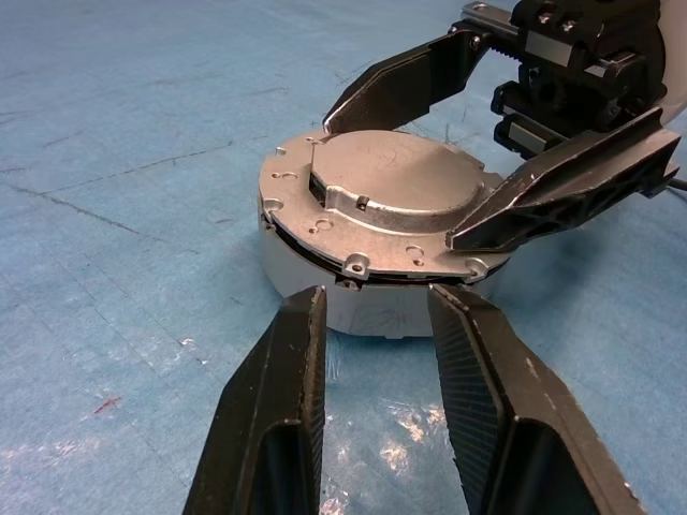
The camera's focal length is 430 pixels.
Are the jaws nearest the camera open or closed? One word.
Open

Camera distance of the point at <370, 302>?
12.6 centimeters.

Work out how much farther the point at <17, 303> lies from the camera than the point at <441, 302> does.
About 5.4 centimeters further away.

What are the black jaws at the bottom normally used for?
Gripping and holding objects

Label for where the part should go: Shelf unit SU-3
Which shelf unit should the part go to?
The part should go to shelf unit SU-3.

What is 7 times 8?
Fifty-six

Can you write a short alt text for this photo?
Two black robot grippers near a round metal part on a scuffed blue surface.

